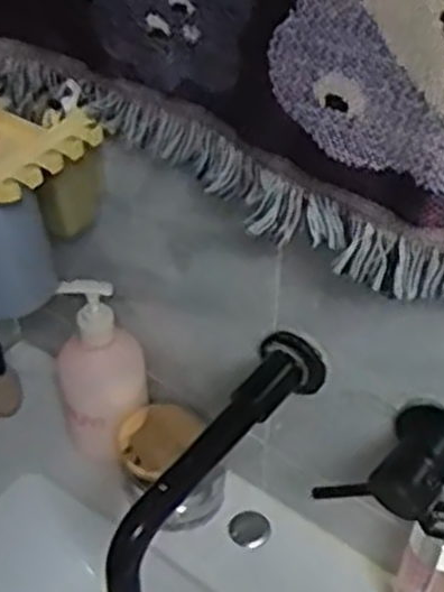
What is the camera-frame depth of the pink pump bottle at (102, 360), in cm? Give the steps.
Edges: (104, 280), (104, 461)
Real size across the view ≈ 13.8 cm
Size in the image = 461 - 280 = 181 px
Focal length ≈ 890 px
Depth = focal length · real size / size in the image = 890 · 13.8 / 181 = 67.9 cm
